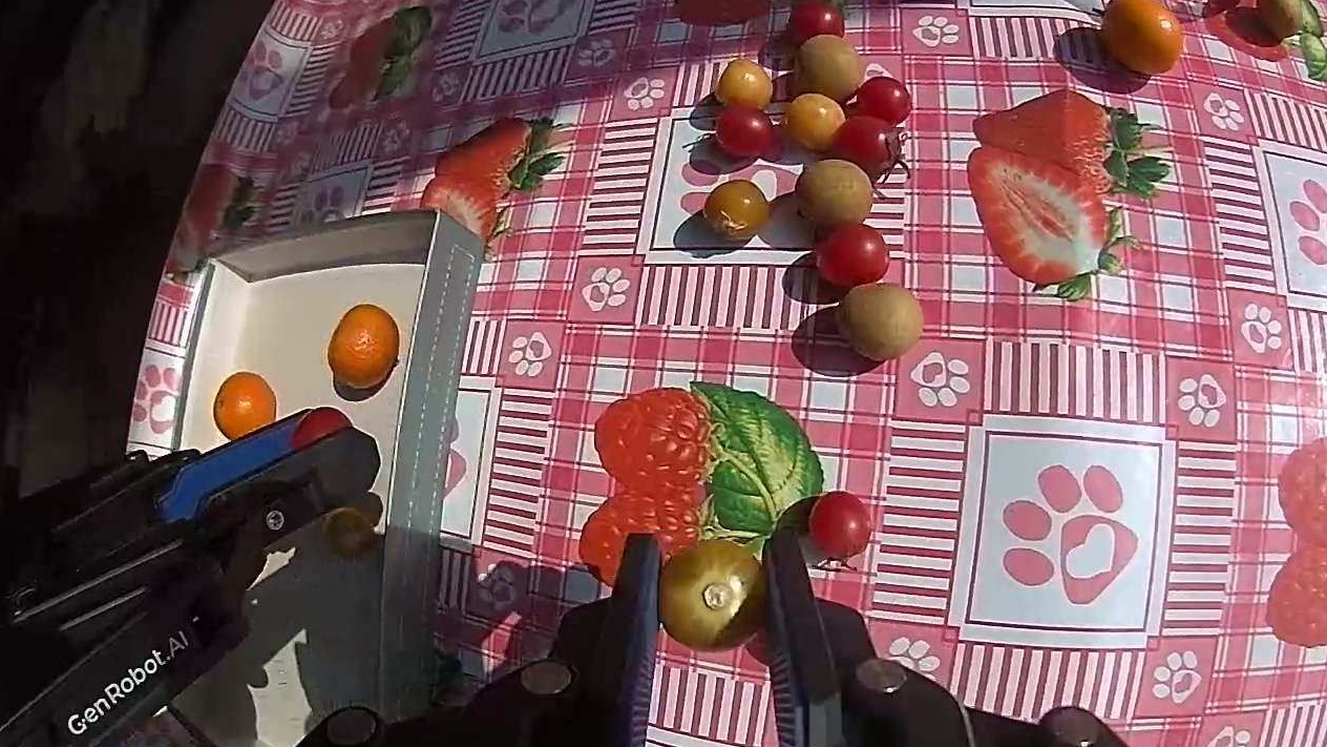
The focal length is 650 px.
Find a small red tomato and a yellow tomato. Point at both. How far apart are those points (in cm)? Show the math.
Small red tomato: pixel (855, 250), depth ~ 20.7 cm
Yellow tomato: pixel (814, 118), depth ~ 22.3 cm
Offset across the image ~ 5.6 cm
Depth offset = 22.3 - 20.7 = 1.6 cm
Total distance = sqrt(offset across the image**2 + depth offset**2) = sqrt(5.6**2 + 1.6**2) = 5.8 cm
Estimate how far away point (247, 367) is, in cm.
32.5
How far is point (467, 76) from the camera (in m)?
0.31
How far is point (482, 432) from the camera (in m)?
0.26
